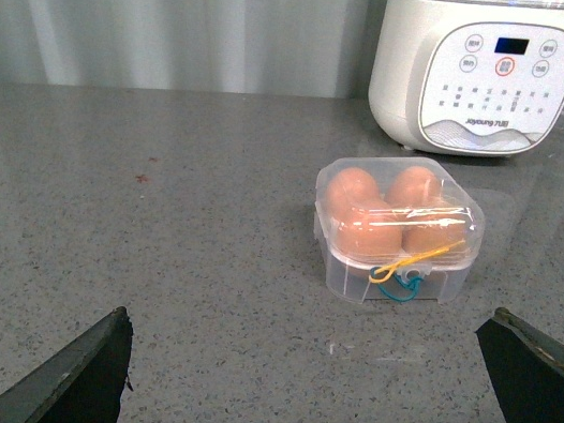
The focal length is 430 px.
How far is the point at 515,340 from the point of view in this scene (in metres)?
0.088

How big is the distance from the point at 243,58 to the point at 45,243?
0.485 metres

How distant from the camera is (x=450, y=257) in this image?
0.866 feet

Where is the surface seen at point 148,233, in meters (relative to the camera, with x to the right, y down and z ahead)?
(-0.106, 0.018, 0.336)

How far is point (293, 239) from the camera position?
34.2cm

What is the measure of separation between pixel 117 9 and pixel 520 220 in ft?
2.064

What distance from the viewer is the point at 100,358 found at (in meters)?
0.080

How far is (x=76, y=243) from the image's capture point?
0.318 meters

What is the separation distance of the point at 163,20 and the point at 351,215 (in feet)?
1.822

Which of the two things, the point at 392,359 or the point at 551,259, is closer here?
the point at 392,359

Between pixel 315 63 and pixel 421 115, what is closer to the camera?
pixel 421 115

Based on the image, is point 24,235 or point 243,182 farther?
point 243,182

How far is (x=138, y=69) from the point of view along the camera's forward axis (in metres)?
0.709

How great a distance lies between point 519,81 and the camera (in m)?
0.442

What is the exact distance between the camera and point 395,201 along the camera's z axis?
0.301 metres

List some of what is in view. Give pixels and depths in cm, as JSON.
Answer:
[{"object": "box", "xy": [450, 278], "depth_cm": 27.4}]

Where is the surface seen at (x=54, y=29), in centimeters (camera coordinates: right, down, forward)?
(-36.1, -28.8, 67.5)

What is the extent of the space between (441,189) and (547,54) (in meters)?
0.246
